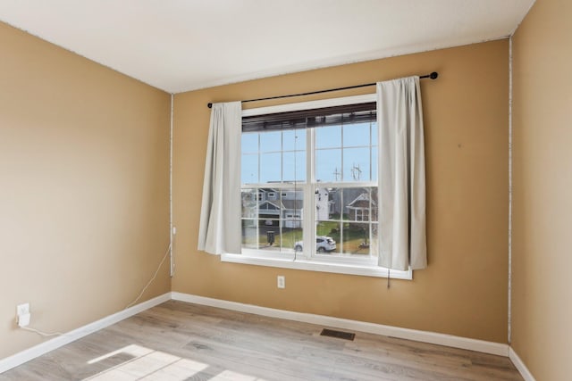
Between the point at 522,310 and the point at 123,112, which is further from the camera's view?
the point at 123,112

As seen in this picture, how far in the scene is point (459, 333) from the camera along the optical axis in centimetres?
249

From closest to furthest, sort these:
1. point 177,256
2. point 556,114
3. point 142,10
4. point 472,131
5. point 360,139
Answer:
point 556,114
point 142,10
point 472,131
point 360,139
point 177,256

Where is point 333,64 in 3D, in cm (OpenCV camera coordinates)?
(46, -121, 289)

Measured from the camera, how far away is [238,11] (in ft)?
6.82

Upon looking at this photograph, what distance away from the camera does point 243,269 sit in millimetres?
3295

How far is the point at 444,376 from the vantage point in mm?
2115

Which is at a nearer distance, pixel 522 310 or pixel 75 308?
pixel 522 310

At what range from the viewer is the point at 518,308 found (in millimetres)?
2209

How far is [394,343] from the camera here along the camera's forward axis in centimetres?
256

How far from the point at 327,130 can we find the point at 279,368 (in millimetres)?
2131

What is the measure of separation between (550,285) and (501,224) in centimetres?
70

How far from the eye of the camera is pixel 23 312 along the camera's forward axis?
2.29m

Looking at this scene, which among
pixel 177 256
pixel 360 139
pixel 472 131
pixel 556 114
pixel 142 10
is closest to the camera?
pixel 556 114

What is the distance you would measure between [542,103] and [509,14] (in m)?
0.71

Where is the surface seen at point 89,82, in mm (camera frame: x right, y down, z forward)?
(-1811, -998, 2775)

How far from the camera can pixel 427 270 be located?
8.46 ft

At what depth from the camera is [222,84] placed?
340 centimetres

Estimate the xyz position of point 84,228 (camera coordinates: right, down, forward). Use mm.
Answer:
(-1836, 350, 2738)

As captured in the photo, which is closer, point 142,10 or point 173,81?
point 142,10

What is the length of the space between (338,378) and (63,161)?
9.16 feet

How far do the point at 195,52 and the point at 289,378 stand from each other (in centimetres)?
275

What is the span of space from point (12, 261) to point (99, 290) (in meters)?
0.82
